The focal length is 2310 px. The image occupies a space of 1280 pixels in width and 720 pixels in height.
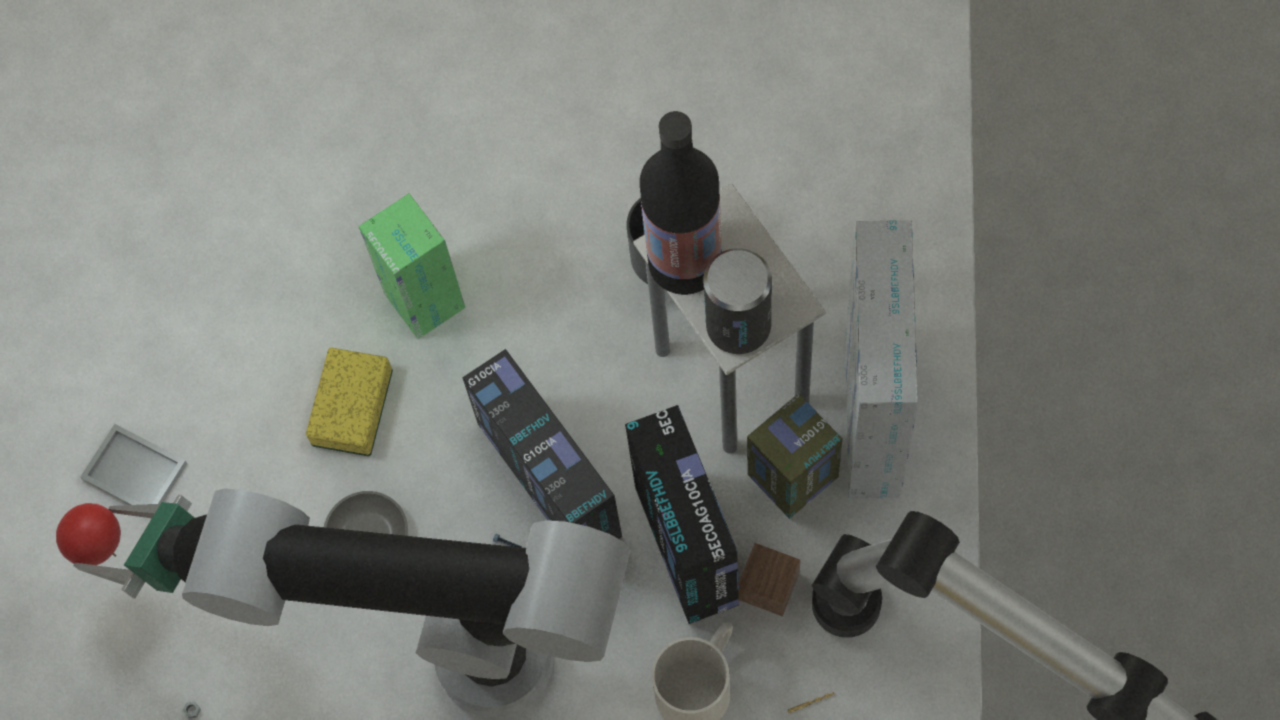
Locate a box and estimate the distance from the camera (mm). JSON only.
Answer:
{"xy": [539, 447], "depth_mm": 2445}

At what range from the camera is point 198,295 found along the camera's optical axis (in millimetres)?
2692

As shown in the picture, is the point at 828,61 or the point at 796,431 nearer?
the point at 796,431

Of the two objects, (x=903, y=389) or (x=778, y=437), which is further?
(x=778, y=437)

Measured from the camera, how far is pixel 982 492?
3387mm

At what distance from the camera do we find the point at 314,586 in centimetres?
218.5

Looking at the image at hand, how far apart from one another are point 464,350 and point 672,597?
1.244 feet

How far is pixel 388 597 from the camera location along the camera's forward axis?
2.171 meters

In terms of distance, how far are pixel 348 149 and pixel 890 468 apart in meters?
0.770

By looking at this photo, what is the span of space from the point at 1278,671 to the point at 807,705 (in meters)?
1.075

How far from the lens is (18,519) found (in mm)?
2602

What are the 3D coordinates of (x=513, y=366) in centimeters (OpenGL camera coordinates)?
(-13.6, -0.7, -248.0)

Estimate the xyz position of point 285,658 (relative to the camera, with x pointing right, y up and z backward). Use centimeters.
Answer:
(-38.8, -32.6, -252.8)

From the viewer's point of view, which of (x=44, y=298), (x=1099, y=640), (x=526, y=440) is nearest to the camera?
(x=526, y=440)

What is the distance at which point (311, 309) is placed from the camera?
267.9 cm

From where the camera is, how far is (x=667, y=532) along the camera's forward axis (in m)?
2.343

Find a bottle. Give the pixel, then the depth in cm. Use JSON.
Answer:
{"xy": [680, 208], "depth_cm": 217.3}

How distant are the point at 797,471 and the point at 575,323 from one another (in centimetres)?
36.0

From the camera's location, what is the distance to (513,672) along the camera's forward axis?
245.6cm
